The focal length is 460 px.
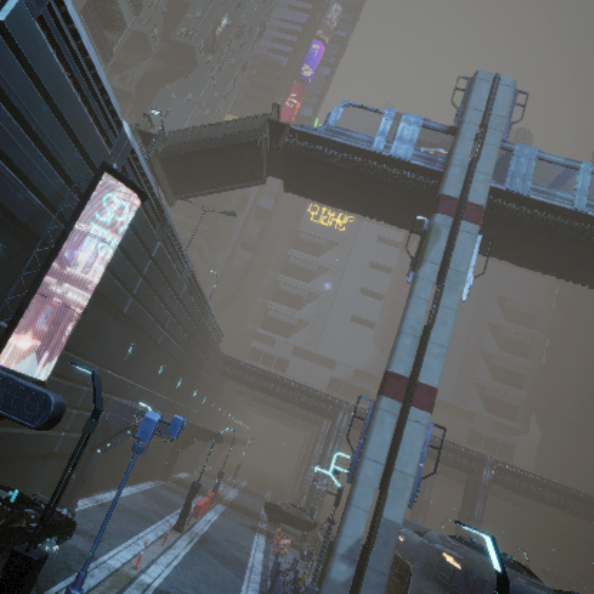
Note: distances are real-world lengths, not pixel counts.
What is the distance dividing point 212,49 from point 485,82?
3956 centimetres

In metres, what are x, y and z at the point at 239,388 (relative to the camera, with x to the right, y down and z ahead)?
(-7.81, 11.92, 60.03)

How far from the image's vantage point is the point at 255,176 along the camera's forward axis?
2847 centimetres

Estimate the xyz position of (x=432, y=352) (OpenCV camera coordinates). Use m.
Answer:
(5.61, 2.32, 20.04)

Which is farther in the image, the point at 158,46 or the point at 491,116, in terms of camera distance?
the point at 158,46

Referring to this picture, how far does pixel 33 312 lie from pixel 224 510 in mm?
27088

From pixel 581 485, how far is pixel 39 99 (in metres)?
88.5

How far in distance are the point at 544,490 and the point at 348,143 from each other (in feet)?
124

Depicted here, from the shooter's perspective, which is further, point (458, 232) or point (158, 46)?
point (158, 46)

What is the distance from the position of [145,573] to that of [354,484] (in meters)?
8.34

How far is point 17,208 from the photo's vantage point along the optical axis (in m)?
10.7

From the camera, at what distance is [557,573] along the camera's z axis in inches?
1845

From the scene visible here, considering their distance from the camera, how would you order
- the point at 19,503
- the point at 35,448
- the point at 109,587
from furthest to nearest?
the point at 35,448
the point at 109,587
the point at 19,503

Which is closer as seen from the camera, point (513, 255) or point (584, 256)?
point (584, 256)

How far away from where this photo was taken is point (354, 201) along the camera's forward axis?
2735 cm

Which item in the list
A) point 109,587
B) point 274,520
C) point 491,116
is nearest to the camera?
point 109,587

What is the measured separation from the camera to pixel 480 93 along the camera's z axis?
80.1 ft

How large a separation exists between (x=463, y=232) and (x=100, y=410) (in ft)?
59.8

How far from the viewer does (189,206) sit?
7724 cm

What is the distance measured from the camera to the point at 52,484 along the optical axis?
1831cm

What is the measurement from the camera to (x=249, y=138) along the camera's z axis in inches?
985

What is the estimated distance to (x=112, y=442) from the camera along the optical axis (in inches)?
785

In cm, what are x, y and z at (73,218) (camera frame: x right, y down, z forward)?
(-638, -225, 1241)
